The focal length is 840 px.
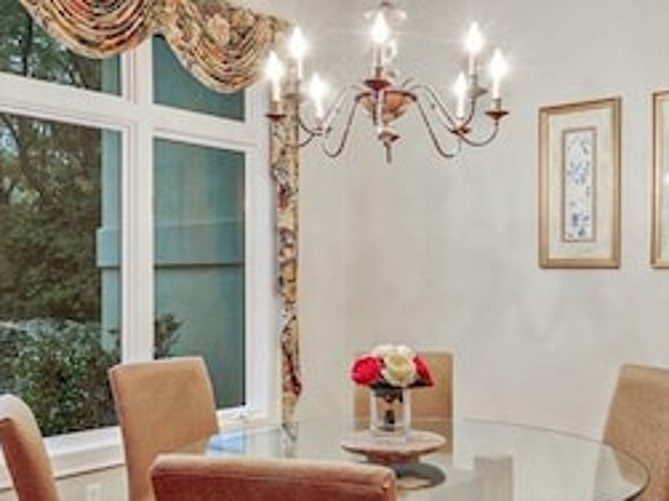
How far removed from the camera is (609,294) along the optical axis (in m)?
3.73

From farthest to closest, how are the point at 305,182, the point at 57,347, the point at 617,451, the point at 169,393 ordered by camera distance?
the point at 305,182, the point at 57,347, the point at 169,393, the point at 617,451

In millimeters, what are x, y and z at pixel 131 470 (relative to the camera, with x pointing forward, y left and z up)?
(2866, 694, -761)

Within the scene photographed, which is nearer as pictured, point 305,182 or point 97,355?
point 97,355

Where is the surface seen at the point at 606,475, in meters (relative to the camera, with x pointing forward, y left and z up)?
(2.24, -0.75, -0.62)

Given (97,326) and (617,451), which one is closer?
(617,451)

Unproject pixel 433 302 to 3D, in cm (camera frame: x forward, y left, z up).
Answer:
(437, -52, -28)

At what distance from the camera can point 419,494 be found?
80.6 inches

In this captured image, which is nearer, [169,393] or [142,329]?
[169,393]

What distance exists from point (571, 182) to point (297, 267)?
146 cm

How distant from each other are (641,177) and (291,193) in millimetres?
1700

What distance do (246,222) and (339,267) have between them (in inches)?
24.8

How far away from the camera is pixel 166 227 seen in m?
4.05

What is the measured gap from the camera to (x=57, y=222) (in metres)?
3.63

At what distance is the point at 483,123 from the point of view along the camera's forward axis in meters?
4.13

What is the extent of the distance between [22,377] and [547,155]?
254cm

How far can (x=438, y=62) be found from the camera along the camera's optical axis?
4374 millimetres

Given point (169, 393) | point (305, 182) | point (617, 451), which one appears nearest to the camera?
point (617, 451)

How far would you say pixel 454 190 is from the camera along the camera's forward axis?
4.32m

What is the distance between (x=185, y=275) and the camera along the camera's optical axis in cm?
414

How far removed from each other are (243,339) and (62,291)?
1.10 m

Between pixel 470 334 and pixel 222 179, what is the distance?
1492 millimetres

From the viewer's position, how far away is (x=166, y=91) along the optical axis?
4067mm
